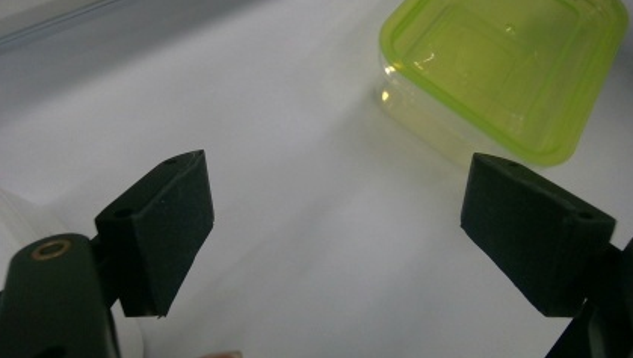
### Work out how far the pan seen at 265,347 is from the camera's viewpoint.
This image doesn't seem to have a pan in it.

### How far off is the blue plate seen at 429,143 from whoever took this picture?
I can't find the blue plate in this picture.

### Where in the image do you see the box, and how far from the camera (in cm)?
508,68, 23.5 centimeters

